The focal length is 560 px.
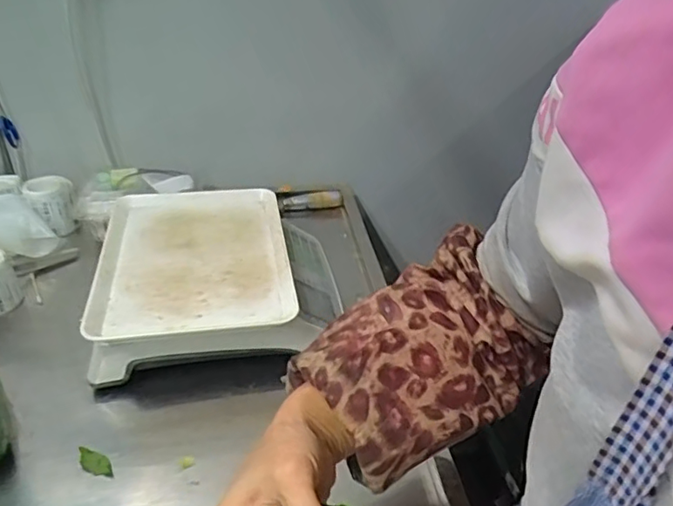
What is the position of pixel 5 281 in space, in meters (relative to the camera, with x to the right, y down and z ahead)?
(-0.390, 0.033, 0.665)

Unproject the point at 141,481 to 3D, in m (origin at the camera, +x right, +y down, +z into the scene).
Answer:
(-0.178, 0.208, 0.515)

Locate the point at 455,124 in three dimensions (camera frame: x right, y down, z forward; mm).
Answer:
(216, -234, 1026)

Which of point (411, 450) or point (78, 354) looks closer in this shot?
point (411, 450)

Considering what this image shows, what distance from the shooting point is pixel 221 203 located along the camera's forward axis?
0.748 meters

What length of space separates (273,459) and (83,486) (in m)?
0.287

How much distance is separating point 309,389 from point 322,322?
10.05 inches

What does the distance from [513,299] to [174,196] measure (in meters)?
0.518

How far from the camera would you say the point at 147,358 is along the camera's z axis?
58.7cm

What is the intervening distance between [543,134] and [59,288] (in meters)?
0.677

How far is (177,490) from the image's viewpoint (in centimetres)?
50.8

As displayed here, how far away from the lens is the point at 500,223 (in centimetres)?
36.6

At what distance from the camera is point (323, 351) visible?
38.2cm

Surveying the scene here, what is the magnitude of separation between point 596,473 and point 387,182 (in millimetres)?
830

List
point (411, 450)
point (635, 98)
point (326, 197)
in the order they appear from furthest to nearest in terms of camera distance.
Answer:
point (326, 197) > point (411, 450) > point (635, 98)

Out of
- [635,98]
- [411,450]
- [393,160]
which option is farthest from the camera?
[393,160]

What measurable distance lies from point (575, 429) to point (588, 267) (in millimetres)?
66

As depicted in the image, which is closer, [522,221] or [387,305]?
[522,221]

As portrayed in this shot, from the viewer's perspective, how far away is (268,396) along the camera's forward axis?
636mm

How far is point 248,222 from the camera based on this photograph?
715 millimetres

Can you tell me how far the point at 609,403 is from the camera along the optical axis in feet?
0.729

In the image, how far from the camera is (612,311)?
222 mm

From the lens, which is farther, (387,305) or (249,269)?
(249,269)
